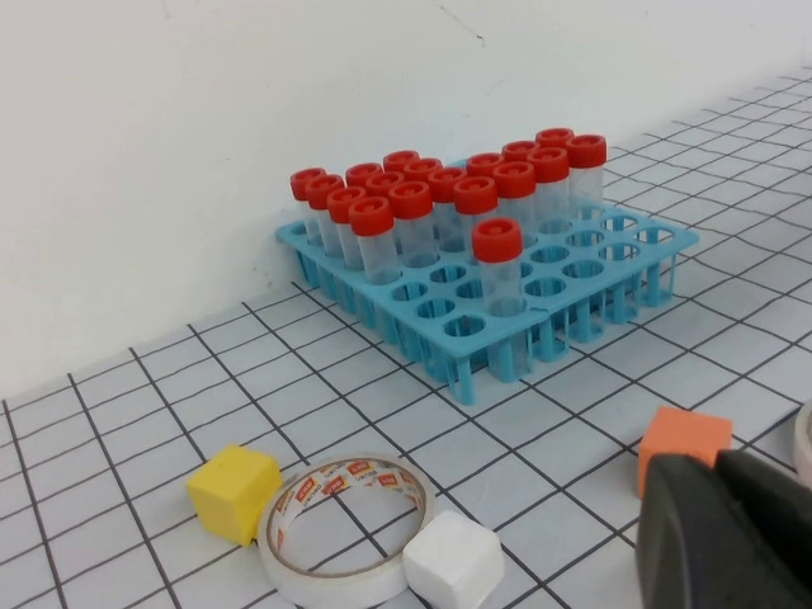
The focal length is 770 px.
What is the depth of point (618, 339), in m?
0.529
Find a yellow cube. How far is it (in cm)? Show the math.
Position in the image: (235, 485)
Endpoints: (209, 531), (250, 451)
Size in pixels = √((250 − 209)² + (531 − 451)²) = 90 px
True size ≈ 4.8 cm
Depth = focal length × true size ÷ size in pixels = 770 × 4.8 ÷ 90 = 41.1 cm
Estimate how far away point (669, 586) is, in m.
0.101
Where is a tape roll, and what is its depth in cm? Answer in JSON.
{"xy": [362, 589], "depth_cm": 35.6}
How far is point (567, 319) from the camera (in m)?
0.502
